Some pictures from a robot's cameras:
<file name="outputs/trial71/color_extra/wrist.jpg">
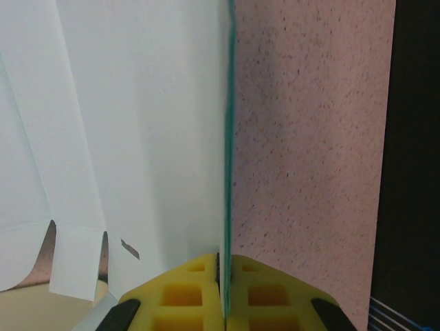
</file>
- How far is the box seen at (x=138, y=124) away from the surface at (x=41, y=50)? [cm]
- 7.2 cm
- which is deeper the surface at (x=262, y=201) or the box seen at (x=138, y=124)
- the surface at (x=262, y=201)
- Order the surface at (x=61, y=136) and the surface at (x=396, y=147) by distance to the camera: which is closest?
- the surface at (x=61, y=136)
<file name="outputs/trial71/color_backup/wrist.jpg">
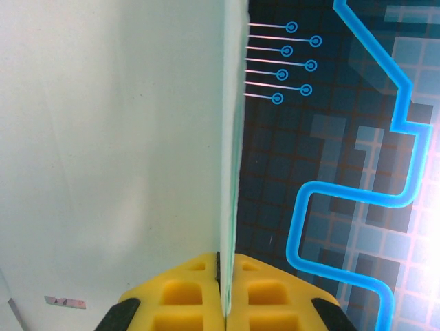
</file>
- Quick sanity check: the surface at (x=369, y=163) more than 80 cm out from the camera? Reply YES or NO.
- NO
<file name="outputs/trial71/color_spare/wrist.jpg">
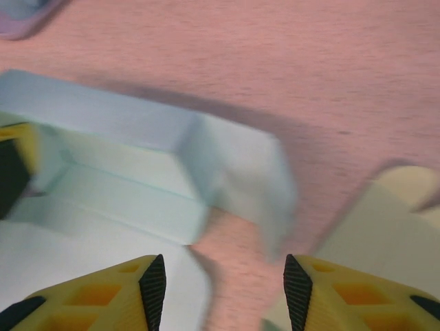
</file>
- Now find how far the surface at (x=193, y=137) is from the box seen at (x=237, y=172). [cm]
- 4.8 cm
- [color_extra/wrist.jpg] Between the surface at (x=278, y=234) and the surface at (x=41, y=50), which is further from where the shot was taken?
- the surface at (x=278, y=234)
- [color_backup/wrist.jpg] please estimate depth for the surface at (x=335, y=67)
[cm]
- 38.8 cm
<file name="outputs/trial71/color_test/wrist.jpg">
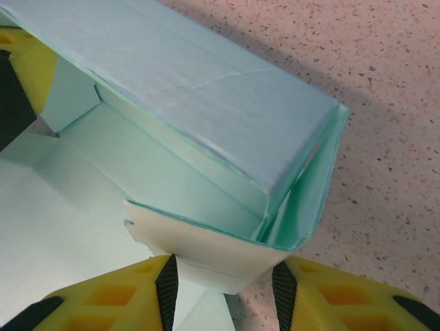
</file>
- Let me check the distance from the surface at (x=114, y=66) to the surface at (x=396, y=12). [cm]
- 22.0 cm
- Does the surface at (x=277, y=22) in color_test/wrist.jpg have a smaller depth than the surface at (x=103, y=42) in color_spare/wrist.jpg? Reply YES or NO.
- YES
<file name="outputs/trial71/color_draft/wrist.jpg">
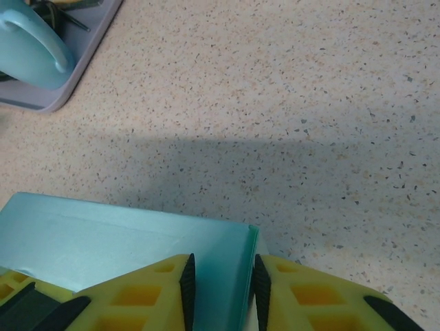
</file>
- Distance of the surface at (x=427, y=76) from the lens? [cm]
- 18.7 cm
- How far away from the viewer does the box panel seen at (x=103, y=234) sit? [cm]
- 12.2 cm
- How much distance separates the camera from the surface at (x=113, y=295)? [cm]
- 6.4 cm
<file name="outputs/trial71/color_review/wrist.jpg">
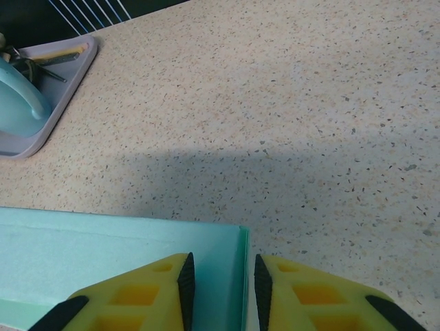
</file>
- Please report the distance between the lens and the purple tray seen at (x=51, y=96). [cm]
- 39.6 cm
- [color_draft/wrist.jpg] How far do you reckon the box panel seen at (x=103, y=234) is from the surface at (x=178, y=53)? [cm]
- 23.2 cm
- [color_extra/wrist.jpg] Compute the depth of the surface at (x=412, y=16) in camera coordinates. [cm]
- 32.4 cm
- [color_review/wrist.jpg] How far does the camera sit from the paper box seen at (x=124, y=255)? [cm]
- 10.5 cm
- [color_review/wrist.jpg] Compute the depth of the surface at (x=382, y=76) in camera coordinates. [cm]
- 22.0 cm
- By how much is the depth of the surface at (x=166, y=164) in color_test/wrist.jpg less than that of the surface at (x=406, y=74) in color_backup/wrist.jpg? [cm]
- 18.9 cm
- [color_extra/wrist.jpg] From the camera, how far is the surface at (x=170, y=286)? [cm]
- 6.9 cm
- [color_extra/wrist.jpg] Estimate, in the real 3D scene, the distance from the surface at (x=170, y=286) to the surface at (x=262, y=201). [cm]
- 22.9 cm
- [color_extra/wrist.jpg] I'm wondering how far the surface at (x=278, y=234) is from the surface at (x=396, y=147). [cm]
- 21.5 cm
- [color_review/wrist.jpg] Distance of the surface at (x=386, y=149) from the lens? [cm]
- 19.2 cm
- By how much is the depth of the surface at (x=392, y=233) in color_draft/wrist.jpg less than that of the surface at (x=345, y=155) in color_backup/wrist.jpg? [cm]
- 21.8 cm
